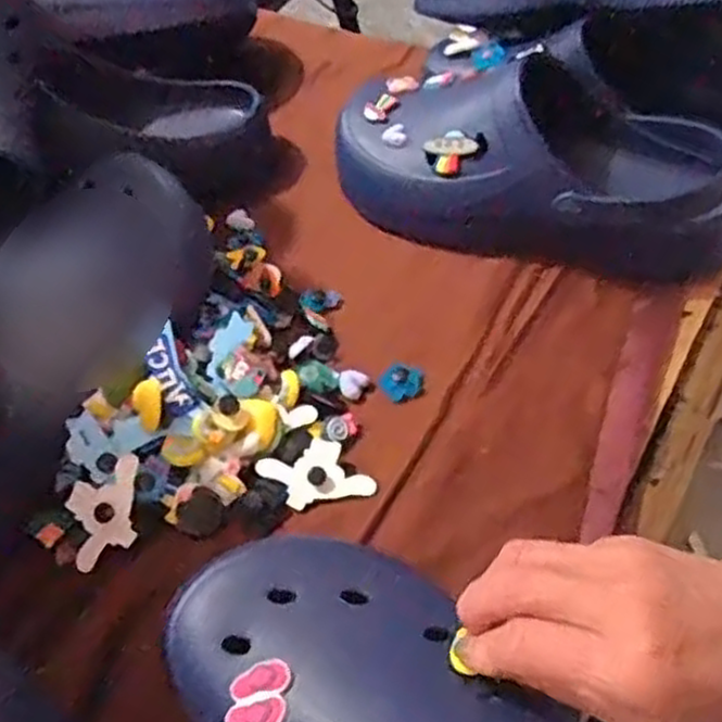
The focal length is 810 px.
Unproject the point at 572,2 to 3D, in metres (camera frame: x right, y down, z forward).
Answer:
(0.148, -0.250, 0.562)

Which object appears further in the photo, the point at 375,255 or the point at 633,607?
the point at 375,255

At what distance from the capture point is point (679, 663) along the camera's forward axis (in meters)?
0.26

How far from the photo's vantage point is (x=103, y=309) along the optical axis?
50.9 cm

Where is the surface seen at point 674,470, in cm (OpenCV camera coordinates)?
(17.9, 6.3, 45.8)

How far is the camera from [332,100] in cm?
75.4

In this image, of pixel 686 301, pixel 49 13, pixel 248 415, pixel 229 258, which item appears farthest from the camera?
pixel 49 13

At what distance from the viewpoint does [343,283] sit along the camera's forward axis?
0.56 m

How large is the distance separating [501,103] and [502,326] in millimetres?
144

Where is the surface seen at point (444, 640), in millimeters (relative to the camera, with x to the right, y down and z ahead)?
(36, 118, 344)

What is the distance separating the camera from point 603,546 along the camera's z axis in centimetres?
29.7

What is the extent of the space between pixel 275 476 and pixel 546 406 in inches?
6.43

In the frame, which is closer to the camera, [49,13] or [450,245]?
[450,245]

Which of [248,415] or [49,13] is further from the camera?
[49,13]

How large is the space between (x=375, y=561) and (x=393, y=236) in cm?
27.4

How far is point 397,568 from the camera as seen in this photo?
381 mm

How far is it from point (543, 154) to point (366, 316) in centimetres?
15.3

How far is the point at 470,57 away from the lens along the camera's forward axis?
2.022 ft

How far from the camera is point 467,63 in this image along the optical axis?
24.15 inches

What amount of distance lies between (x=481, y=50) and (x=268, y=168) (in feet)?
0.61

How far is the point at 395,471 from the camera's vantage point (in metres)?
0.46

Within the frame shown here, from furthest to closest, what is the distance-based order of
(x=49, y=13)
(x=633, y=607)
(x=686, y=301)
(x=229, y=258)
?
(x=49, y=13) → (x=229, y=258) → (x=686, y=301) → (x=633, y=607)

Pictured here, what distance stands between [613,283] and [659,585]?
0.909 feet
